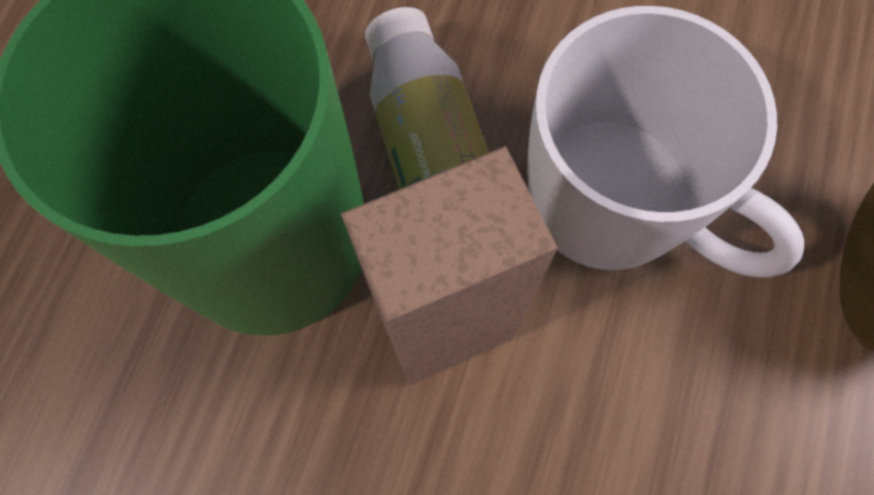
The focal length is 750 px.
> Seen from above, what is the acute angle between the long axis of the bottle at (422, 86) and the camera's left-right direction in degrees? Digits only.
73
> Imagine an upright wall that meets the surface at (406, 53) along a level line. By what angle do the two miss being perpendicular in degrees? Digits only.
23
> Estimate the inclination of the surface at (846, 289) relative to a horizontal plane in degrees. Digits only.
90
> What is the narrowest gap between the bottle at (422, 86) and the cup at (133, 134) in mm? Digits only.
17
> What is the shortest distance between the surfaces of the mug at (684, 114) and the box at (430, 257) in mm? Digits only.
28
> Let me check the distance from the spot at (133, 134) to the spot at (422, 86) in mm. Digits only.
117
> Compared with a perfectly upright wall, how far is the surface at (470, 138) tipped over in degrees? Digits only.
51
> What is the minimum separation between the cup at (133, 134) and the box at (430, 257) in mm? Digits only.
16
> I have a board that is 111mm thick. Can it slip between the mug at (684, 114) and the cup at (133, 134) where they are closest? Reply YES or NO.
NO
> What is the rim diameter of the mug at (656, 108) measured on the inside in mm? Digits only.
80
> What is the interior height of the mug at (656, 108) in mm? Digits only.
79
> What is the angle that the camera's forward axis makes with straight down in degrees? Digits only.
17
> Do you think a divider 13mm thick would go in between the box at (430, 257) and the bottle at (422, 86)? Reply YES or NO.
YES
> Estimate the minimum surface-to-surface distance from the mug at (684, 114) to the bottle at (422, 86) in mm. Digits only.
11
